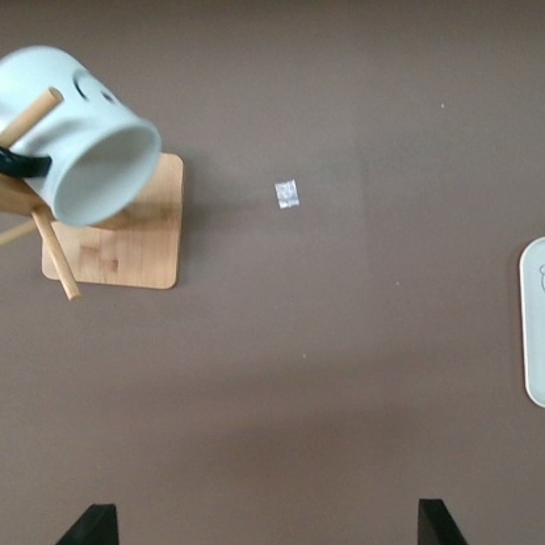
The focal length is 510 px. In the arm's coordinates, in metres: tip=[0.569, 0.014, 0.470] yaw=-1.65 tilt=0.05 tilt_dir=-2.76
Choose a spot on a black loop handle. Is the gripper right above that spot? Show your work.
Black loop handle: pixel (15, 164)
Where the gripper would land: (286, 320)
Error right in the image ≈ -0.154 m
Error up in the image ≈ 0.139 m
Image right, in the arm's axes = (cos(yaw), sin(yaw)) = (cos(-1.65), sin(-1.65)) = (-0.079, -0.997)
Image up, in the arm's axes = (-sin(yaw), cos(yaw)) = (0.997, -0.079)
Move = error right · image right + error up · image up = -0.154 · (-0.079, -0.997) + 0.139 · (0.997, -0.079) = (0.151, 0.143) m
New position = tip + move = (0.569, 0.014) + (0.151, 0.143) = (0.720, 0.157) m
Length of the move = √(0.151² + 0.143²) = 0.208 m
Lined up (within 0.02 m)? 0.208 ≥ 0.02, so no
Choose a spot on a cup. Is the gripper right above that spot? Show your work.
Cup: pixel (87, 147)
Where the gripper would land: (286, 320)
Error right in the image ≈ -0.120 m
Error up in the image ≈ 0.153 m
Image right, in the arm's axes = (cos(yaw), sin(yaw)) = (cos(-1.65), sin(-1.65)) = (-0.079, -0.997)
Image up, in the arm's axes = (-sin(yaw), cos(yaw)) = (0.997, -0.079)
Move = error right · image right + error up · image up = -0.120 · (-0.079, -0.997) + 0.153 · (0.997, -0.079) = (0.162, 0.108) m
New position = tip + move = (0.569, 0.014) + (0.162, 0.108) = (0.731, 0.122) m
Length of the move = √(0.162² + 0.108²) = 0.195 m
Lined up (within 0.02 m)? 0.195 ≥ 0.02, so no
